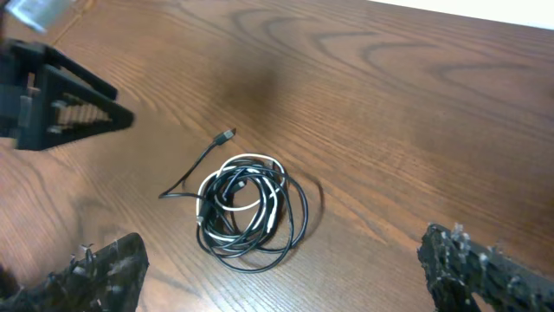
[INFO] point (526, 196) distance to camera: 0.299 metres
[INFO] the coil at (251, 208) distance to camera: 0.394 metres
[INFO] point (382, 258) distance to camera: 0.318 metres
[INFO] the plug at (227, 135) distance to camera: 0.450 metres
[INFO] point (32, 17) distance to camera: 0.225 metres
